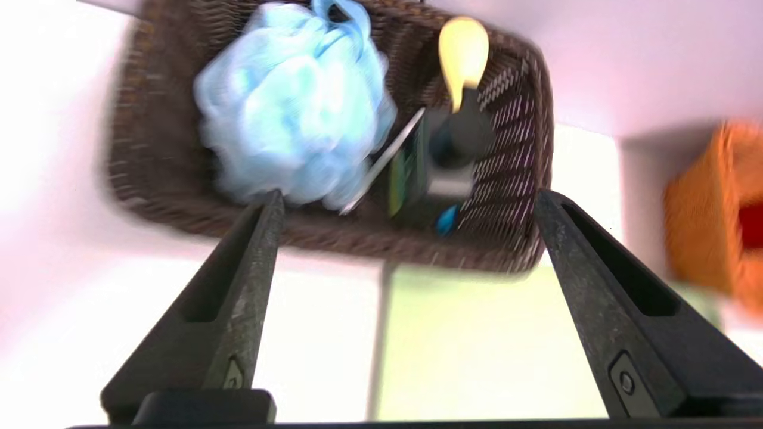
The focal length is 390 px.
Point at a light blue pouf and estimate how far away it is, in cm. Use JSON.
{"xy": [292, 118], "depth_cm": 23.4}
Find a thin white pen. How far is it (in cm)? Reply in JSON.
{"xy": [384, 161], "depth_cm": 34.4}
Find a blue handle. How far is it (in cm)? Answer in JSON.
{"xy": [359, 21], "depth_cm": 25.8}
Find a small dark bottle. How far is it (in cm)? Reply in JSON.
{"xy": [444, 173], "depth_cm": 25.8}
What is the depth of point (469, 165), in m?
0.248
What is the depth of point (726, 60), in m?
0.315
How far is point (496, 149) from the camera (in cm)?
34.3
